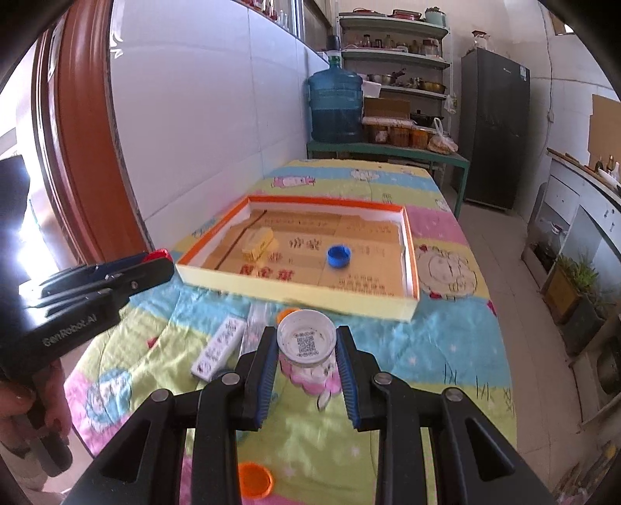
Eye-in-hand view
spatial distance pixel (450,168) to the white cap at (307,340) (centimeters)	254.5
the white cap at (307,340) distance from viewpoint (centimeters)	11.5
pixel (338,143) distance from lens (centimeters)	103.3
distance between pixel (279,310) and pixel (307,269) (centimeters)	7.5
